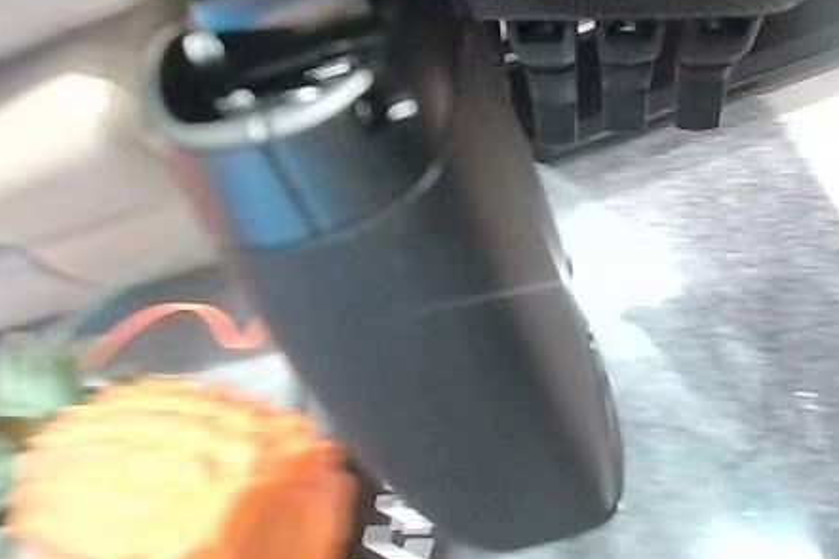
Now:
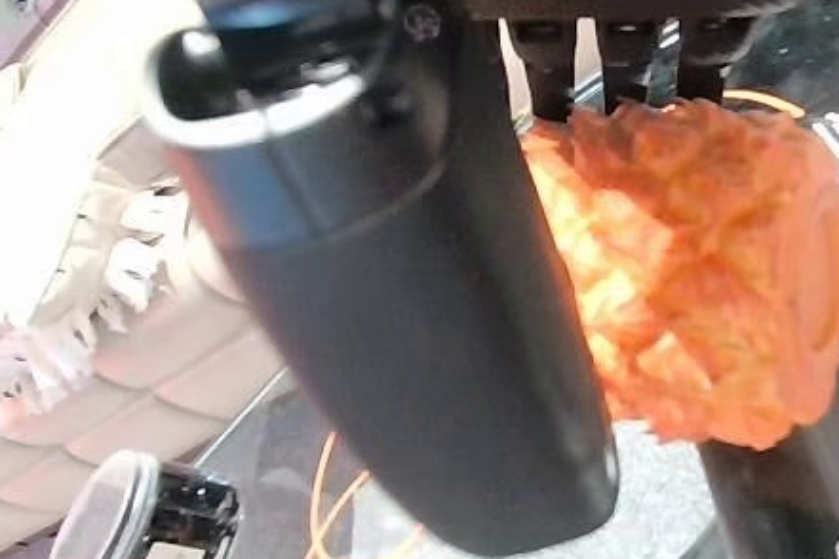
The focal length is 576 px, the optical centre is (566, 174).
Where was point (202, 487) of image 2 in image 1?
out of view
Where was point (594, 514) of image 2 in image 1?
on the gripper
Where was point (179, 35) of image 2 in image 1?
on the gripper
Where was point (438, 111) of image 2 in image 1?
on the gripper
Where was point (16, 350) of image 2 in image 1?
out of view
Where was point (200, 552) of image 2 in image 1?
out of view
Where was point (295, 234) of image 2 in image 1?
on the gripper
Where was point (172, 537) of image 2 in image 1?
out of view
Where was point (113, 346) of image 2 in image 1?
out of view
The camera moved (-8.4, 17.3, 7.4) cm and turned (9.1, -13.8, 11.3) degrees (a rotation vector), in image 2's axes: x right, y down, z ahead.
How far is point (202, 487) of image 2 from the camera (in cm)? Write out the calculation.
Match in image 1: out of view, so can't triangulate
Estimated depth ≈ 29.0 cm
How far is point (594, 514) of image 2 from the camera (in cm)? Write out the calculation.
Match in image 1: it moves with the camera, so can't triangulate
Estimated depth ≈ 8.3 cm
